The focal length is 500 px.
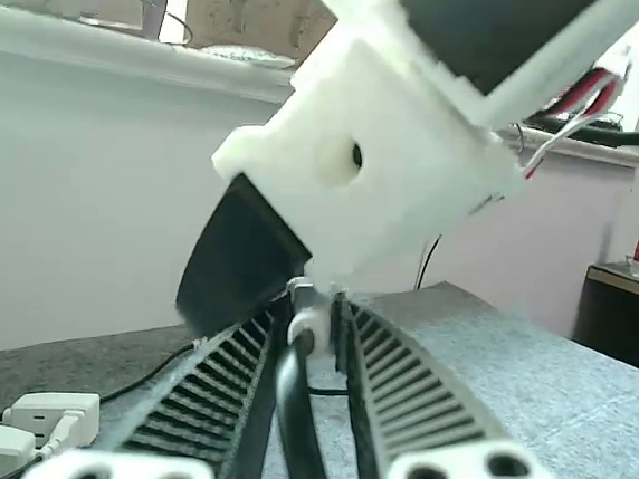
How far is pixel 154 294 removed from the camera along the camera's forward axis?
0.493m

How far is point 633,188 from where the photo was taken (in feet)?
3.609

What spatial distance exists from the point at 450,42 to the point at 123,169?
1.312ft

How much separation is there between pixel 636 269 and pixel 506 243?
45.4 cm

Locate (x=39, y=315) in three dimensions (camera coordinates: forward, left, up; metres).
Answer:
(0.440, 0.239, -0.065)

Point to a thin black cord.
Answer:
(297, 418)

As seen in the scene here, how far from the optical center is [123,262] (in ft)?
1.532

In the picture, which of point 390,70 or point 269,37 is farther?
point 269,37

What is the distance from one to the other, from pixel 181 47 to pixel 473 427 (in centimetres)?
41.1

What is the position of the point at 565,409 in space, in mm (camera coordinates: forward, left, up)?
(499, -245, -169)

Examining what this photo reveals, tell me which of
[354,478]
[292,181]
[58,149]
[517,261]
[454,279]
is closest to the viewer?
[292,181]

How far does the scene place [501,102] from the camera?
0.091 m

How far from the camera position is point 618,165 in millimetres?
1032

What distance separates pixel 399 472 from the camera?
0.073m

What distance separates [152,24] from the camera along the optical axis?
45.0 centimetres

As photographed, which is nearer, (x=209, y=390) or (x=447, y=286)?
(x=209, y=390)

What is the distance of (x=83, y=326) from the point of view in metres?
0.464

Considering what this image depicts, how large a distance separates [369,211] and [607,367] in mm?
638
